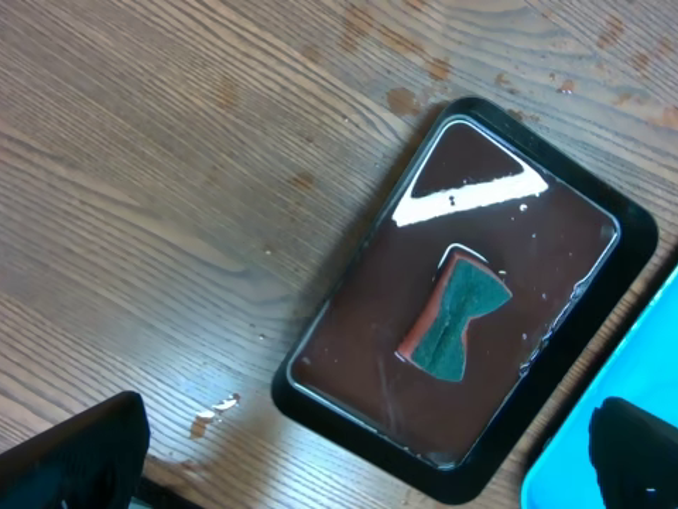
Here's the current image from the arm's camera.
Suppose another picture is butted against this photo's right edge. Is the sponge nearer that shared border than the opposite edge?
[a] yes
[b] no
a
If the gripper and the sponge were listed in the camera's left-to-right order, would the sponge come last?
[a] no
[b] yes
b
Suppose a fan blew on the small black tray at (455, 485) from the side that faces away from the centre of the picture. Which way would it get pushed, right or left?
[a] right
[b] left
b
